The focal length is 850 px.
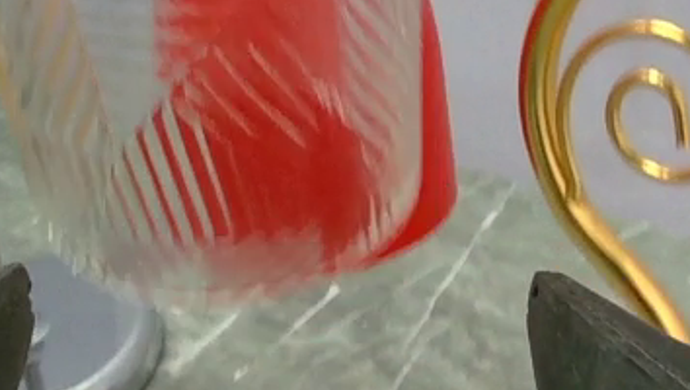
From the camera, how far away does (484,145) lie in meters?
0.605

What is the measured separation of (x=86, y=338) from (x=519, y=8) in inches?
13.11

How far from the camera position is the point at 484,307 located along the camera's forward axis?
48.6 centimetres

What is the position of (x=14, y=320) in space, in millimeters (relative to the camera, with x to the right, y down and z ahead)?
(-56, 21, 140)

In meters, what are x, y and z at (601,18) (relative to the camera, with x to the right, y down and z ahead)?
(0.153, -0.106, 0.514)

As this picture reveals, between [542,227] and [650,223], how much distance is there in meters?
0.067

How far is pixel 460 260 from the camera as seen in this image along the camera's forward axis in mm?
524

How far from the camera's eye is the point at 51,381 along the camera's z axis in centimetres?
44.2

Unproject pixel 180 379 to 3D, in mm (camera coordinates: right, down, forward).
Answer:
(-88, 98, 447)

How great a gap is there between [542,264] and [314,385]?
0.546 feet

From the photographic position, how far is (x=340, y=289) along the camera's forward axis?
0.507 metres

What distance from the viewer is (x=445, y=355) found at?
1.488ft

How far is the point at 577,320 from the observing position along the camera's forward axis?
12.4 cm

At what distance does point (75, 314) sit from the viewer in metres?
0.487

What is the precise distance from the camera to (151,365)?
45.3cm
